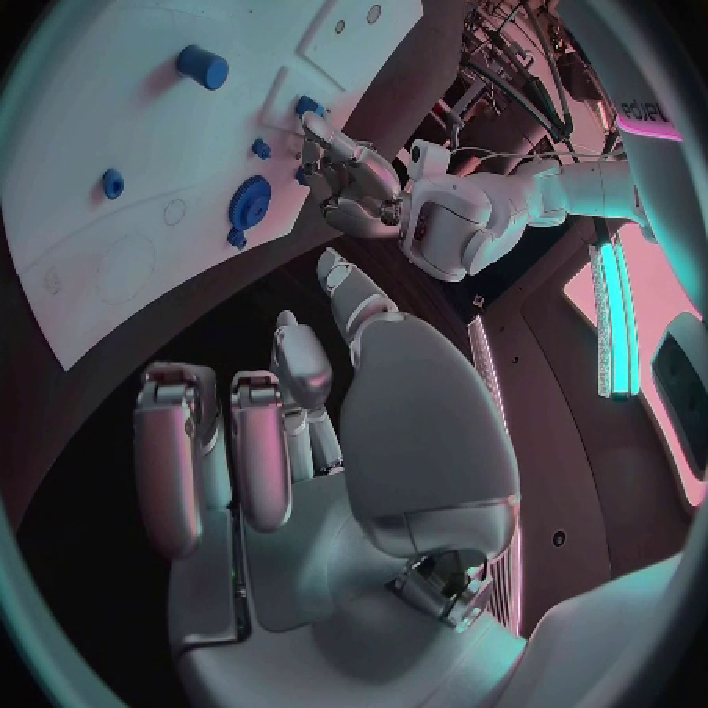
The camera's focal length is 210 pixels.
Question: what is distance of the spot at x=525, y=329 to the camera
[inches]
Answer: about 77.5 inches

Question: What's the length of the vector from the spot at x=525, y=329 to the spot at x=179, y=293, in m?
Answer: about 2.819 meters

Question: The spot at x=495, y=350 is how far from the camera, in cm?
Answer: about 223.3 centimeters

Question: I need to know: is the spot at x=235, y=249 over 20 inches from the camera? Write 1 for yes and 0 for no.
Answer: 0

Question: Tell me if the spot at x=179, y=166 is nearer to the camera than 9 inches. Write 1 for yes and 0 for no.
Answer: 1

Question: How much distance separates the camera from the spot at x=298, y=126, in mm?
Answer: about 183 millimeters

